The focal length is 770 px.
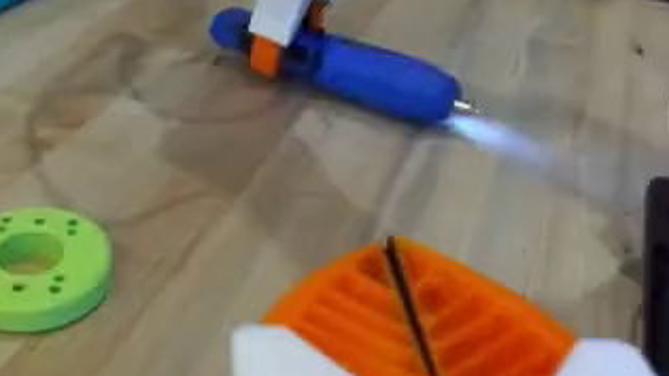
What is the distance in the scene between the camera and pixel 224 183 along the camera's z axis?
0.507 metres

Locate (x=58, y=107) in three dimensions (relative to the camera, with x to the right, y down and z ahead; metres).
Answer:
(-0.208, -0.062, 0.565)

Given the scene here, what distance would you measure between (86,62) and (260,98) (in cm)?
15.4

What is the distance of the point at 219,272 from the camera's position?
0.433 meters

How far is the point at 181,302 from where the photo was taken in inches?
16.09

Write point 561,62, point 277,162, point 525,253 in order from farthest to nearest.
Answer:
1. point 561,62
2. point 277,162
3. point 525,253

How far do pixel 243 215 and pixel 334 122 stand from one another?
144mm

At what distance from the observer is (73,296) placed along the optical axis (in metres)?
0.375

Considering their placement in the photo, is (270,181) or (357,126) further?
(357,126)

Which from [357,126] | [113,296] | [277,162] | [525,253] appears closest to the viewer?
[113,296]

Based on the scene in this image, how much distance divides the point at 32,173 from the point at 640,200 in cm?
40.1

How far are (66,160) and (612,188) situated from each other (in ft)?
1.212

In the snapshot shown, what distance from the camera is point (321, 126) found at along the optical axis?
58.8 cm

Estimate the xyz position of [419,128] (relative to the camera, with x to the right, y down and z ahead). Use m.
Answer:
(0.061, -0.044, 0.602)

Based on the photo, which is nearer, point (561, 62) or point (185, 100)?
point (185, 100)

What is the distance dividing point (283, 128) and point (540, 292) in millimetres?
218

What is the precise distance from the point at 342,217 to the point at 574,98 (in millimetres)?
269

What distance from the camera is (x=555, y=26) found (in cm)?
80.1

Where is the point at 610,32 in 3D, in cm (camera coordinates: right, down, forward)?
(25.3, -14.4, 79.7)

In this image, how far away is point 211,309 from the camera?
0.408m

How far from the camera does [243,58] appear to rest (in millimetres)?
671

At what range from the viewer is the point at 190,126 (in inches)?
22.23

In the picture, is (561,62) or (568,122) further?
(561,62)
